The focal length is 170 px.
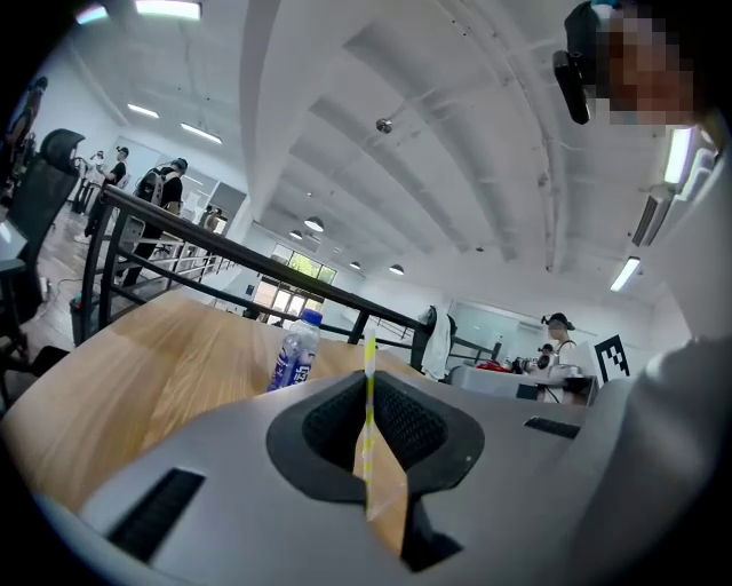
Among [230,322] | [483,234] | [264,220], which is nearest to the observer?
[230,322]

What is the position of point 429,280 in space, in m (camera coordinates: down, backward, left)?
(-0.300, -6.024, -2.215)

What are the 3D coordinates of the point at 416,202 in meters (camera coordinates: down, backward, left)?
(-2.149, -3.908, -1.202)

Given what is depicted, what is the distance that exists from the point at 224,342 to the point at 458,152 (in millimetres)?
3473

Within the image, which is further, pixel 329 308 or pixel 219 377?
pixel 329 308

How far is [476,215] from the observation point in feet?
11.378

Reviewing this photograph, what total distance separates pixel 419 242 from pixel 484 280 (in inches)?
101.44

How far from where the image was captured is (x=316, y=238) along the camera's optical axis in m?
6.845

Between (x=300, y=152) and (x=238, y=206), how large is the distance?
226.4 cm

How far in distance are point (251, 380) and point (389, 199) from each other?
4.864 m

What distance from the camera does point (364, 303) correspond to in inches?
42.61

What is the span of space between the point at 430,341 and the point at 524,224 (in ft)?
12.556

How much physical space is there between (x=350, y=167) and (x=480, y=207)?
304.3 cm

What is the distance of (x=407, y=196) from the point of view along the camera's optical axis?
3944mm

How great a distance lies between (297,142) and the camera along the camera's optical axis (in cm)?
316.4

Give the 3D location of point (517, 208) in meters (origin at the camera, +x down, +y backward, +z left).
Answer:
(-1.585, -2.591, -2.942)

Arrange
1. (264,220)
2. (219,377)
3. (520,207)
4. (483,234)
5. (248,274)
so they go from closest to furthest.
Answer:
(219,377) < (520,207) < (483,234) < (264,220) < (248,274)

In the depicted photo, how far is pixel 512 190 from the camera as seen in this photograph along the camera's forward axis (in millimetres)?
2290

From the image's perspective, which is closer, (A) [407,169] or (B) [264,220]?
(A) [407,169]

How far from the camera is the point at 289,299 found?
25.207 ft

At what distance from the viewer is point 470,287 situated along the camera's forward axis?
5116 millimetres

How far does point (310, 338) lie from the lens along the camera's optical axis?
0.998ft

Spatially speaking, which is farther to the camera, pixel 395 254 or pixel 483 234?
pixel 395 254
